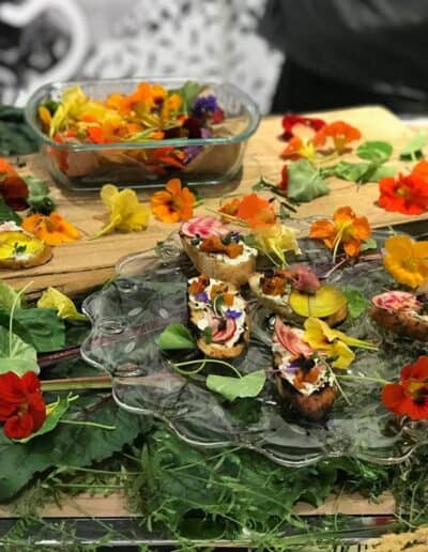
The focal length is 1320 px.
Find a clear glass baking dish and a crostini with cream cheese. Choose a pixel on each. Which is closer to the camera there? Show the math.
Clear glass baking dish: at (135, 154), depth ≈ 109.8 cm
Crostini with cream cheese: at (217, 317), depth ≈ 91.8 cm
Depths: 91.8 < 109.8
Closer to the camera: crostini with cream cheese
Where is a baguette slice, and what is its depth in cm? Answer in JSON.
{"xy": [301, 357], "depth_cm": 88.6}
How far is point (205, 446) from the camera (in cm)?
86.0
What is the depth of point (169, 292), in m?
0.973
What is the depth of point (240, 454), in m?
0.874
